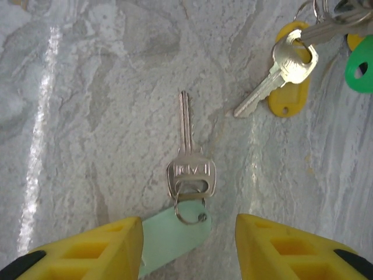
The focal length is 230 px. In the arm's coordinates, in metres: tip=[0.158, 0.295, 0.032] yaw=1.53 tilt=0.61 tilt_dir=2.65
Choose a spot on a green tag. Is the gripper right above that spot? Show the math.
Green tag: pixel (361, 66)
Where the gripper would land: (179, 217)
Error right in the image ≈ 0.056 m
Error up in the image ≈ 0.059 m
Image right, in the arm's axes = (cos(yaw), sin(yaw)) = (cos(1.53), sin(1.53)) = (0.041, 0.999)
Image up, in the arm's axes = (-sin(yaw), cos(yaw)) = (-0.999, 0.041)
Move = error right * image right + error up * image up = 0.056 * (0.041, 0.999) + 0.059 * (-0.999, 0.041) = (-0.057, 0.058) m
New position = tip + move = (0.158, 0.295) + (-0.057, 0.058) = (0.101, 0.353) m
Length of the move = sqrt((-0.057)^2 + 0.058^2) = 0.081 m
Lined up (within 0.02 m)? 0.081 >= 0.02, so no
